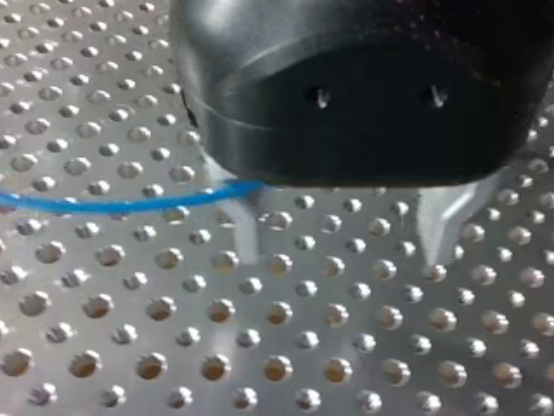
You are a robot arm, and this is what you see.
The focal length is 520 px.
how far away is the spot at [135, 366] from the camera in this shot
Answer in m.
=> 0.168
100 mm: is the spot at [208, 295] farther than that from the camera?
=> Yes
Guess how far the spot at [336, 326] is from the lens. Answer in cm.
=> 18.0
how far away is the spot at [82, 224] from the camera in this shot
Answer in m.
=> 0.197
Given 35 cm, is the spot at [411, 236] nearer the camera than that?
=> Yes
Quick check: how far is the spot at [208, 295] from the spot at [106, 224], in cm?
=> 4.8
